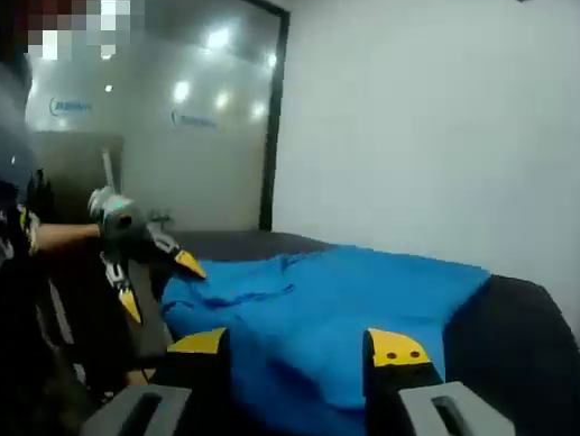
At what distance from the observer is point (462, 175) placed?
0.563 meters

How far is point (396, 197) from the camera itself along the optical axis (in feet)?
2.456

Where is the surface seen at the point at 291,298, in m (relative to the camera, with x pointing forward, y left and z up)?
(0.327, -0.001, -0.115)

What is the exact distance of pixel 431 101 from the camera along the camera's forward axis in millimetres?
621

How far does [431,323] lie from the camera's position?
0.235m

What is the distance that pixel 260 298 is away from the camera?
0.317m

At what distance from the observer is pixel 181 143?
39.38 inches

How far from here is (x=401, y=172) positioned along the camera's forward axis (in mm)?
735

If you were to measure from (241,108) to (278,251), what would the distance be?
2.832 feet

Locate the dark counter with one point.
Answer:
[526, 347]

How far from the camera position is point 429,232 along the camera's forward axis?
65.5 cm

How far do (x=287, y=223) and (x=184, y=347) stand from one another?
112.7cm

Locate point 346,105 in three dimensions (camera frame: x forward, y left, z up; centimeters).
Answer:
(91.0, -23.4, 48.1)

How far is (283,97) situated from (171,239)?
1172 mm

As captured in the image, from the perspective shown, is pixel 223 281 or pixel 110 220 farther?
pixel 223 281

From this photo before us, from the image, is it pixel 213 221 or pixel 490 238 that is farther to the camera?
pixel 213 221

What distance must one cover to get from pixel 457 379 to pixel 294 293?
256 millimetres

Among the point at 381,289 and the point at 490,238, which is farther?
the point at 490,238
